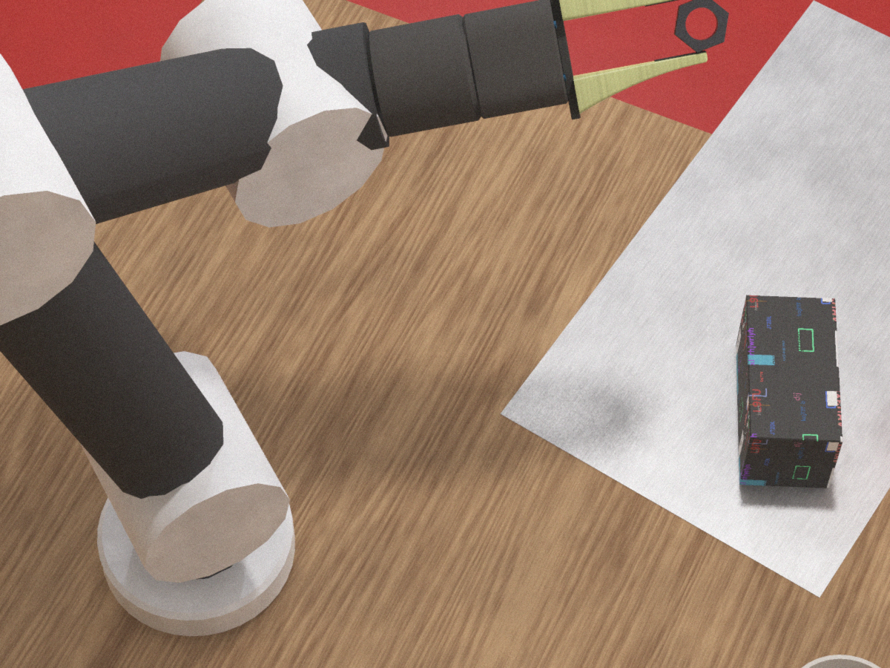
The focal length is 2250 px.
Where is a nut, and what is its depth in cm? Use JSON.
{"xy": [712, 39], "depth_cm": 144.1}
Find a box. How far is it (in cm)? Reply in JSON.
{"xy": [788, 392], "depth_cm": 165.7}
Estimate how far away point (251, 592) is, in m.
1.613
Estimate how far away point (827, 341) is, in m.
1.680
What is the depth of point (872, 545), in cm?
167.1
